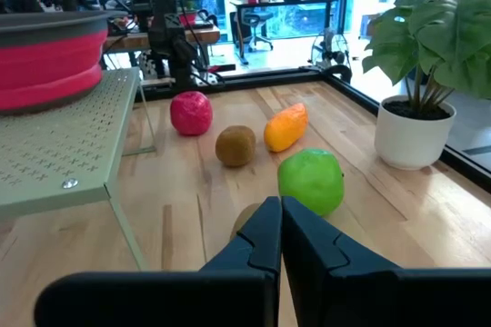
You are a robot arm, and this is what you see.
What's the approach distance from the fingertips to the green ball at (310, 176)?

7.4 in.

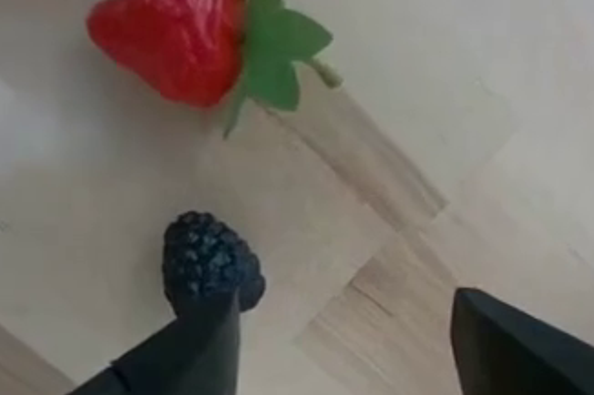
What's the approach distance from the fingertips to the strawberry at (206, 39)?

0.9 in.

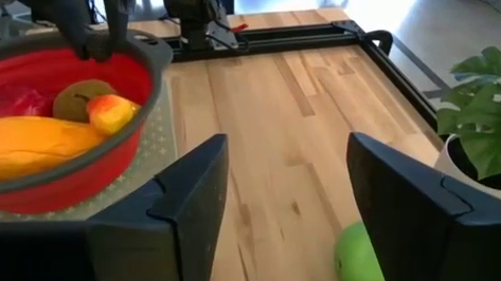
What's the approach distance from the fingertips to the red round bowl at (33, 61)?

9.4 in.

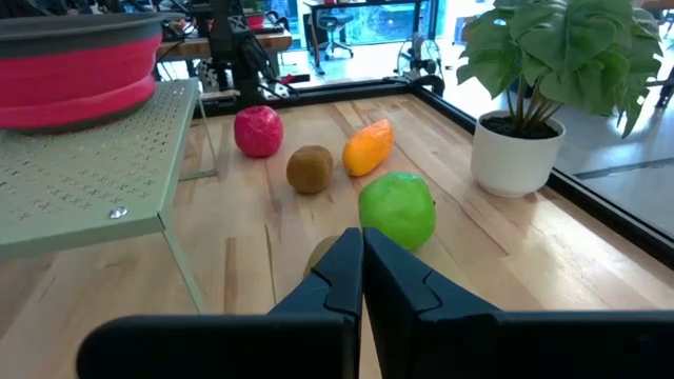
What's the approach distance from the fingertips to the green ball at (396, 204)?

7.4 in.

